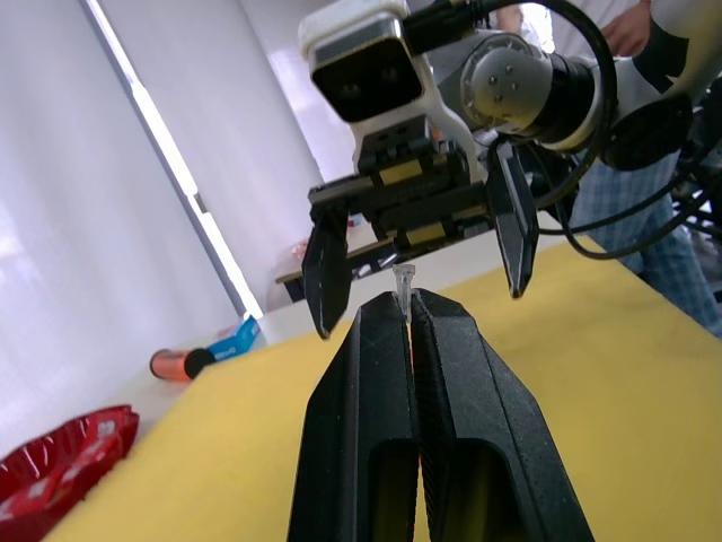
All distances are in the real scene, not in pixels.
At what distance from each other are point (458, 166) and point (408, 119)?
32 mm

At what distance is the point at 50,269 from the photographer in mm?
821

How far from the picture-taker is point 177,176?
1.221 meters

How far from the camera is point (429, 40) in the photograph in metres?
0.185

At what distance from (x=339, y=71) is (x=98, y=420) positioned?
1.780 feet

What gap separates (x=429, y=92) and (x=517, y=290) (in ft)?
0.320

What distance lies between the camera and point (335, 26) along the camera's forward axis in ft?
0.565

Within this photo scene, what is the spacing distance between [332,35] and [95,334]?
87.1cm

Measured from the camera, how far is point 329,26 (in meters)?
0.173

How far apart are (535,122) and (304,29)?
0.578 feet

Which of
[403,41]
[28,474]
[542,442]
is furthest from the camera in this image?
[28,474]

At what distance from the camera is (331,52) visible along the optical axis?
0.174 meters

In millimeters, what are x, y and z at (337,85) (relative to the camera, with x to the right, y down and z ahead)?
(-8, -77, 186)

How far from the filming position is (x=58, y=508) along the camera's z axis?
39.4cm

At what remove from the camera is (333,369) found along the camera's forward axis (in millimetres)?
73

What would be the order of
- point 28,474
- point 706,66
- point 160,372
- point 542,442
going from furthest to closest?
point 160,372 → point 28,474 → point 706,66 → point 542,442

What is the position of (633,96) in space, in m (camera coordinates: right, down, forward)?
(0.185, -0.115, 0.292)

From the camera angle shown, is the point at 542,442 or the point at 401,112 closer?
the point at 542,442

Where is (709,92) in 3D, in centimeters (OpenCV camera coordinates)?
(25.5, -12.7, 31.5)

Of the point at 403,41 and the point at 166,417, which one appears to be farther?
the point at 166,417

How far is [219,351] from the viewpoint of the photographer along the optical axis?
683 mm

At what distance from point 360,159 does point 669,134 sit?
0.789 ft

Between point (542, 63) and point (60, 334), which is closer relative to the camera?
point (542, 63)
